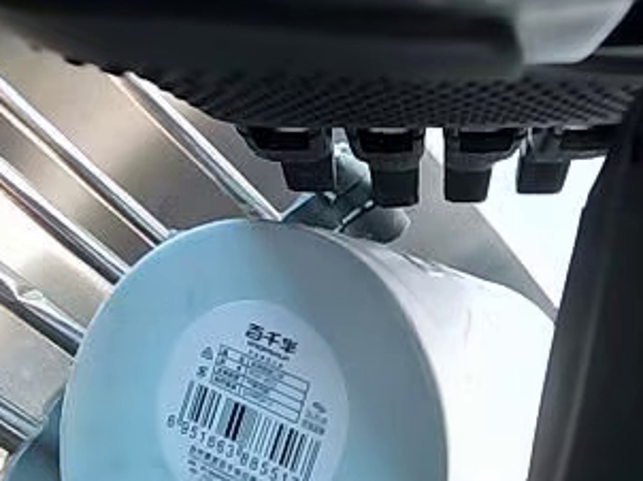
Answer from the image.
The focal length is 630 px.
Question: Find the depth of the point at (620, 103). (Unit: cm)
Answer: 6.6 centimeters

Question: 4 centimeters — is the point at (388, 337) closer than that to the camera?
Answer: Nope

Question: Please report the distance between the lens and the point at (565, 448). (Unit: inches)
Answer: 2.3 inches

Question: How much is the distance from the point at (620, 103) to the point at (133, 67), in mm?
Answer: 50 millimeters

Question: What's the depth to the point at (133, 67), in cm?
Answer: 6.7 centimeters

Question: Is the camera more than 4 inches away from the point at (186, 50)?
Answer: Nope

